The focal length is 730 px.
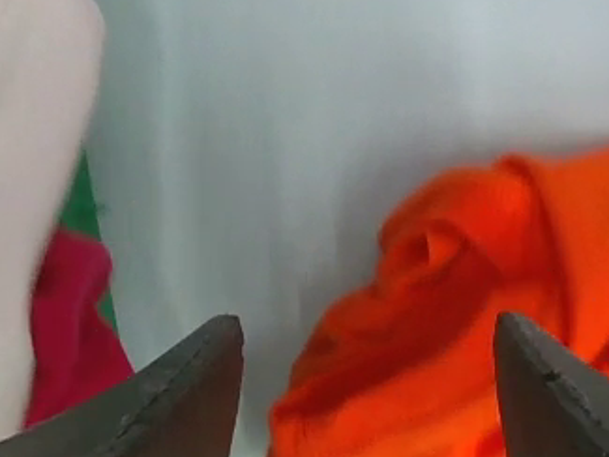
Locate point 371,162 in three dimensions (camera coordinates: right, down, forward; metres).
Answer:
(0.028, -0.027, 0.296)

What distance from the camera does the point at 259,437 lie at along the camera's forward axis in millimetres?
298

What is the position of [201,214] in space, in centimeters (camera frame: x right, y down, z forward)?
(-4.2, -0.6, 30.6)

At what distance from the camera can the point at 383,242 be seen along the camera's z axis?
264 mm

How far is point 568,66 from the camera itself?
28.5 cm

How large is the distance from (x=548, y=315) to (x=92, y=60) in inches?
6.17

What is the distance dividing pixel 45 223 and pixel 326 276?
132 mm

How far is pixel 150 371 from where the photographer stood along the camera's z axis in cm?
11.4

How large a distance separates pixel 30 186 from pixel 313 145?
0.435 ft

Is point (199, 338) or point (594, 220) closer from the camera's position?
point (199, 338)

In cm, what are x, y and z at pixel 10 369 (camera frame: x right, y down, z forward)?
(-7.0, 3.4, 18.2)

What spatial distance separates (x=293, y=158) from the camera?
301 mm

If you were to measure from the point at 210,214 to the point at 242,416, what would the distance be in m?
0.084

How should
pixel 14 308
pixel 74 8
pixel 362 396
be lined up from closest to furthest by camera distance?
pixel 14 308 → pixel 74 8 → pixel 362 396

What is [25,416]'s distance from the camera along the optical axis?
19.1 cm

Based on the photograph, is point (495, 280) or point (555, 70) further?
point (555, 70)

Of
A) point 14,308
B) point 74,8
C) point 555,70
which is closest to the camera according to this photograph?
point 14,308

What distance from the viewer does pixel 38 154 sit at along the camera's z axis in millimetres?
195

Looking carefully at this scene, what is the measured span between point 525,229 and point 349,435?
3.59 inches

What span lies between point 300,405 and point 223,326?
0.125m

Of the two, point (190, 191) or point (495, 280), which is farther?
point (190, 191)

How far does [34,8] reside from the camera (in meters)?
0.211

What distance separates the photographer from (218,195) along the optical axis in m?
0.305
